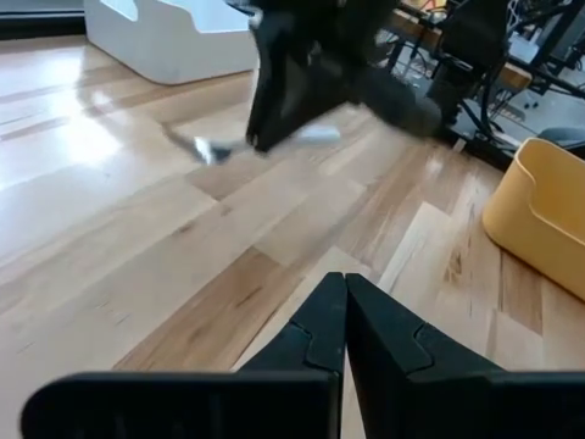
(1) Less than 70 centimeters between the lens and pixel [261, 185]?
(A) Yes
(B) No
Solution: A
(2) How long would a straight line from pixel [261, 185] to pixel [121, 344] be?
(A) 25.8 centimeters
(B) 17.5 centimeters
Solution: B
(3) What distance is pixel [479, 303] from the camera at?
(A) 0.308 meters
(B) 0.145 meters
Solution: A
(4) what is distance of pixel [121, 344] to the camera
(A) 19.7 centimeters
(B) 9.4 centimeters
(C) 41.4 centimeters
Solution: A
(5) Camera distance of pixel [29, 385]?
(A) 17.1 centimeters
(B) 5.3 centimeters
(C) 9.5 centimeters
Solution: A
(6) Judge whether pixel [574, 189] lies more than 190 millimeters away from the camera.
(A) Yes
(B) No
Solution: A
